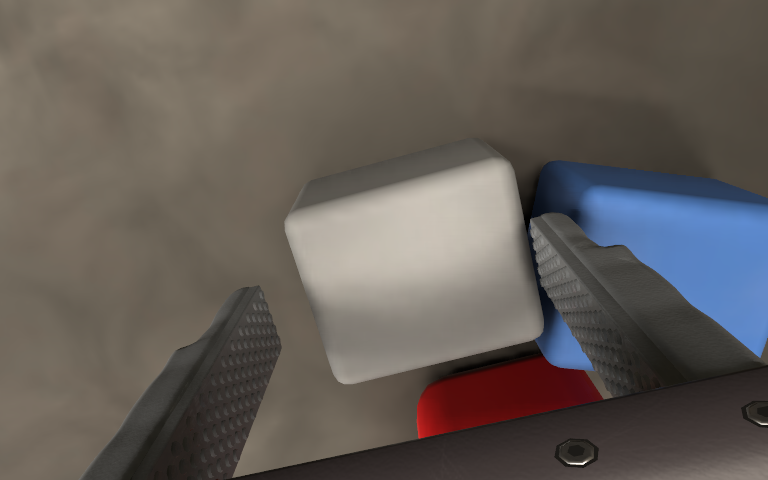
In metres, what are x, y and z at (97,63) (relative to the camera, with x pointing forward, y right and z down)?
(0.213, -0.107, -0.066)

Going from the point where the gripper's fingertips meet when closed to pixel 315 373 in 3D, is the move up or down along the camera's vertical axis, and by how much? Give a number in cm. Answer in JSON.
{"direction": "down", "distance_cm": 4.5}

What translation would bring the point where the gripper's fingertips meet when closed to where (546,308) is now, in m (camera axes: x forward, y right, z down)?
(0.014, 0.051, 0.009)

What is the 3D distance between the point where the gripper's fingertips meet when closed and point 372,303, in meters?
0.011

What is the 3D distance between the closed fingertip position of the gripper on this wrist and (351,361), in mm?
31

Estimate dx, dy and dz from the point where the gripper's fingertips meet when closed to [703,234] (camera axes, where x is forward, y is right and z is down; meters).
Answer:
(-0.006, 0.095, -0.016)

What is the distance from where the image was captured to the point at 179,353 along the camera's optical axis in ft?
0.485

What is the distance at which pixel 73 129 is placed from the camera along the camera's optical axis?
22.0 centimetres

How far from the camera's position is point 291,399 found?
0.849 feet

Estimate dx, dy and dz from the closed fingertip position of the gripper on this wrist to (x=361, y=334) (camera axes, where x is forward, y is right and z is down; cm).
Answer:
(0.3, -1.3, 1.6)

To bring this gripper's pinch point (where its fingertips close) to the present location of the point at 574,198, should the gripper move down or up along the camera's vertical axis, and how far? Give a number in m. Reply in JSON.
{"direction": "up", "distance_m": 0.028}

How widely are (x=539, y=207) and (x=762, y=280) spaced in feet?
0.249

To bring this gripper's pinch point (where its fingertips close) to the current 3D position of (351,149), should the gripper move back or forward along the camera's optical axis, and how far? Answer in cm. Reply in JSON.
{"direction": "forward", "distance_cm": 3.9}

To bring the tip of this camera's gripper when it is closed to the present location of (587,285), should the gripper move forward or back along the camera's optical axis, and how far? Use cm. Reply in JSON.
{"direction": "back", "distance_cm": 6.0}

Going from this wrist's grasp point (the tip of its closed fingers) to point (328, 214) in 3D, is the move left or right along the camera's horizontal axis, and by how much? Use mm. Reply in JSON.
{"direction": "left", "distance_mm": 23}

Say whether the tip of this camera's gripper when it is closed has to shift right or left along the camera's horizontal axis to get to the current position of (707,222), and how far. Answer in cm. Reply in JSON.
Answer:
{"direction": "right", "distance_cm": 9.6}

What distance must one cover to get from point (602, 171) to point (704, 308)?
5.7 cm

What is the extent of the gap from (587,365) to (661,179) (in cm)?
7.2

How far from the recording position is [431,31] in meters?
0.212

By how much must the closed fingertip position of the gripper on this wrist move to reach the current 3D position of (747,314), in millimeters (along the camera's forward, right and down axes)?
(3, 114, 10)
